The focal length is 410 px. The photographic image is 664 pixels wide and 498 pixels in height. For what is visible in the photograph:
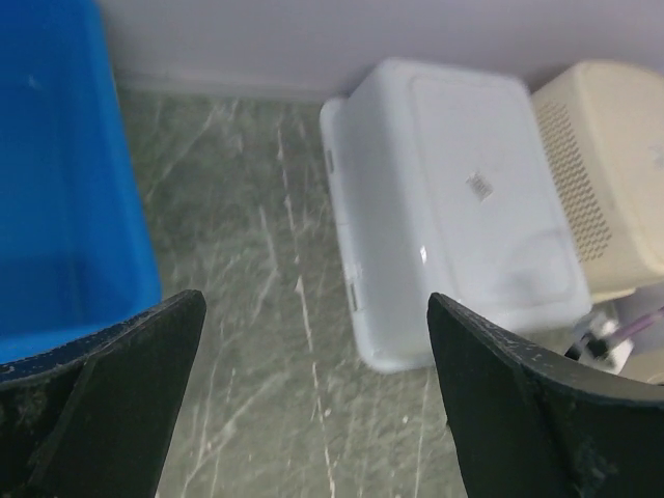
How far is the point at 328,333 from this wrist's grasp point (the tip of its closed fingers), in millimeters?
401

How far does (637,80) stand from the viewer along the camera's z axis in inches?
25.12

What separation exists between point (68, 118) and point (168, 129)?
13.1cm

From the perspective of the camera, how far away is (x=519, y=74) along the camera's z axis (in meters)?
0.676

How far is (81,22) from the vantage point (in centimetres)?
39.5

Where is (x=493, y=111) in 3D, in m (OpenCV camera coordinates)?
(0.226, -0.195, 0.561)

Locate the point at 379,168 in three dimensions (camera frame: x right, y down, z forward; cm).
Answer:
(6.1, -10.6, 51.7)

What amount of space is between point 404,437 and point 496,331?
0.488 meters

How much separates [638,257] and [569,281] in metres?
0.106

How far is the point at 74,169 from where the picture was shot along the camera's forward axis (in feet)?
1.357

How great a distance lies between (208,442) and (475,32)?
634 millimetres

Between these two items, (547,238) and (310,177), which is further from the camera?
(310,177)

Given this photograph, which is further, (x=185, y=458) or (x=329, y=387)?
(x=329, y=387)

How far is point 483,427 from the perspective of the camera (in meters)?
0.101

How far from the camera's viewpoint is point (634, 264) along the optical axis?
0.542 meters

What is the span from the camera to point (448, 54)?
599 millimetres

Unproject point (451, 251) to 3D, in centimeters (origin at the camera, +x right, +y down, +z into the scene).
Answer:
(13.9, 0.0, 46.7)

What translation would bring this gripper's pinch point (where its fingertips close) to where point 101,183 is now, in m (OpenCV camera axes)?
(-0.207, -0.080, 0.211)

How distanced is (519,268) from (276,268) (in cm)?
30.7

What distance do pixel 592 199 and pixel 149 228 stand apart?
1.970ft

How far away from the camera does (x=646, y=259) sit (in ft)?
1.744

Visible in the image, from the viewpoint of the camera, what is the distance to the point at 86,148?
389 millimetres

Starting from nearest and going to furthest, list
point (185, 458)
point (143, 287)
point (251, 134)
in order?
point (143, 287) < point (185, 458) < point (251, 134)

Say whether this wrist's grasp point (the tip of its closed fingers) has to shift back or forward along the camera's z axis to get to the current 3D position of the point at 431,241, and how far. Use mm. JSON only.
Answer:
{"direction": "forward", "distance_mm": 314}

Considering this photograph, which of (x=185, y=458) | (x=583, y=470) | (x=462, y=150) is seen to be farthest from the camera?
(x=462, y=150)

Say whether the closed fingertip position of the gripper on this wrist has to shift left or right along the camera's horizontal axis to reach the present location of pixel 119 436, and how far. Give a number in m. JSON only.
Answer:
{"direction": "left", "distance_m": 0.046}

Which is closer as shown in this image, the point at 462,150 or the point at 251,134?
the point at 462,150
